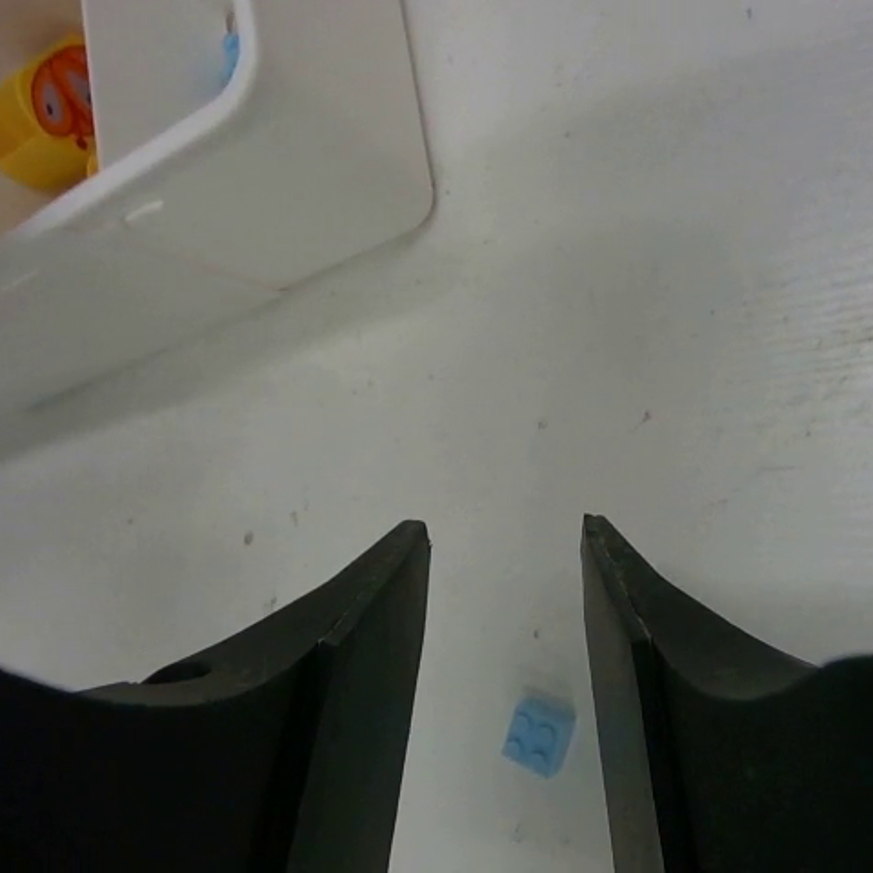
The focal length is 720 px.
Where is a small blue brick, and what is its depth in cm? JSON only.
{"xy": [539, 733], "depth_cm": 20.4}
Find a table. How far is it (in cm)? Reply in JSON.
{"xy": [815, 273], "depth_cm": 18.8}
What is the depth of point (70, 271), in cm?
20.8
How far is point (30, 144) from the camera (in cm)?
26.5
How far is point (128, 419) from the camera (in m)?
0.307
